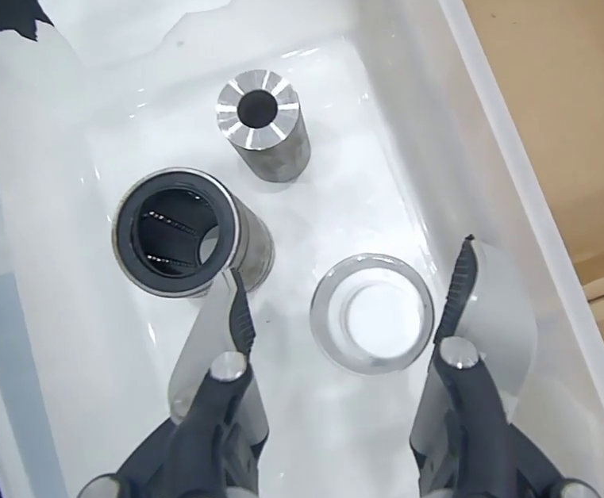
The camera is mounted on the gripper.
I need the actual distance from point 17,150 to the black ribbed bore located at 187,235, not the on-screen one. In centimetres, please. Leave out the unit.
9.0

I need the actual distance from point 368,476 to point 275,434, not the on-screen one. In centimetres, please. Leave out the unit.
5.6

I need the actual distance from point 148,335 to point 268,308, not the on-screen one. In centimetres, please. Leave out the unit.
6.8

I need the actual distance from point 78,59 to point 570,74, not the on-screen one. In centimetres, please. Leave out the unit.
26.4

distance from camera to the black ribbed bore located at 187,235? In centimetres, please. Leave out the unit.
20.5

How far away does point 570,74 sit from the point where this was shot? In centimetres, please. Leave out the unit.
20.5

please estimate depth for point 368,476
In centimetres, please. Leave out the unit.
19.8

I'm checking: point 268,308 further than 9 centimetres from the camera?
Yep

